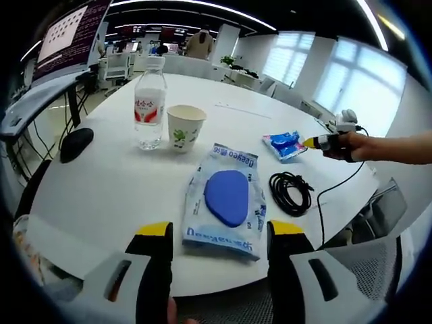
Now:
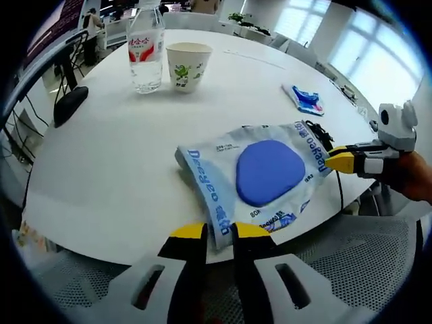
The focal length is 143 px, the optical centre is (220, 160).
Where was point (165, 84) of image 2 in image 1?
[164, 142]
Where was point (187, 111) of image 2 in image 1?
[183, 171]
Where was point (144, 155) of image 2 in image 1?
[150, 208]
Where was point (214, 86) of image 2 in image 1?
[206, 146]
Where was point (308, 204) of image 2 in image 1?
hidden
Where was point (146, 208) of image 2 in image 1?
hidden
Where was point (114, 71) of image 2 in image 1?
[116, 117]
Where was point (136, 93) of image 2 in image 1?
[137, 147]
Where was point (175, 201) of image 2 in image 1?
[177, 246]
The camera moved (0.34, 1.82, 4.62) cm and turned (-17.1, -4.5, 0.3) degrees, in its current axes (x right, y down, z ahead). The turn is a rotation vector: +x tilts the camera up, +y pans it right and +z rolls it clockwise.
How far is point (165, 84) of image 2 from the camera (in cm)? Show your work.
Match in image 1: (164, 142)
Lens distortion: too large to triangulate
Depth by eye ≈ 22.5 cm
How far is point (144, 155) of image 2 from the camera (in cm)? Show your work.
Match in image 1: (150, 208)
Lens distortion: too large to triangulate
Depth by eye ≈ 14.8 cm
